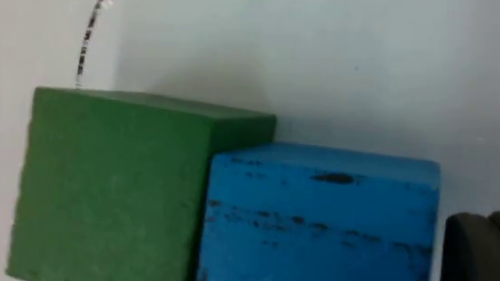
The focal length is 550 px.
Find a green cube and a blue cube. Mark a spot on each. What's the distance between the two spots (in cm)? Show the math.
Green cube: at (107, 228), depth ≈ 13.1 cm
Blue cube: at (310, 224), depth ≈ 11.7 cm
Difference across the image ≈ 4.7 cm
Depth difference = 13.1 − 11.7 = 1.4 cm
Total distance = √(difference across the image² + depth difference²) = √(4.7² + 1.4²) = 4.9 cm
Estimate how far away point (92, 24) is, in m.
0.194
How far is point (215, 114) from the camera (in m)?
0.137
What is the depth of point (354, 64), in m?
0.167
